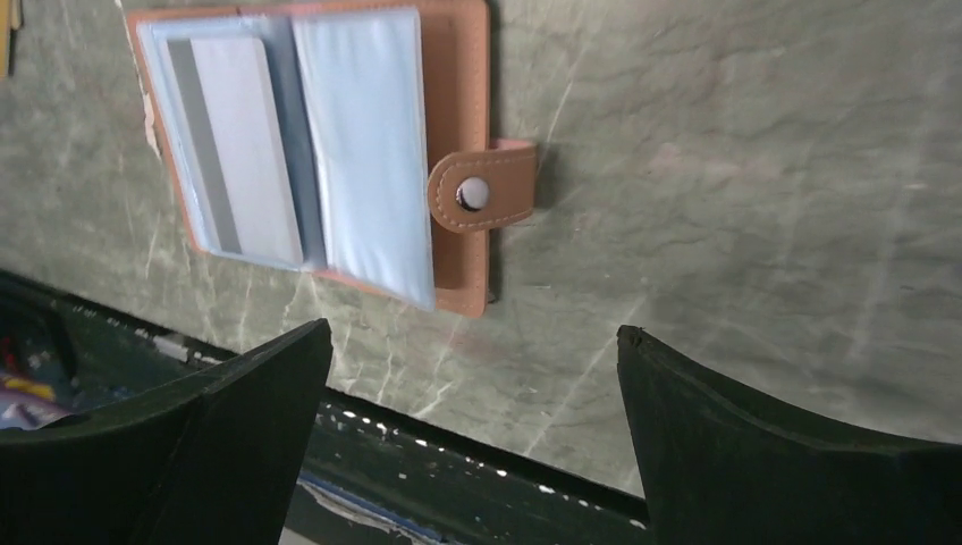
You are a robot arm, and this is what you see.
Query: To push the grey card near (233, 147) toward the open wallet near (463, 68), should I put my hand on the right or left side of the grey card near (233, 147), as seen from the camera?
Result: Left
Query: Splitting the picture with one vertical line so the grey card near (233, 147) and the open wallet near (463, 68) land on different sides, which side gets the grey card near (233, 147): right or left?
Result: Left
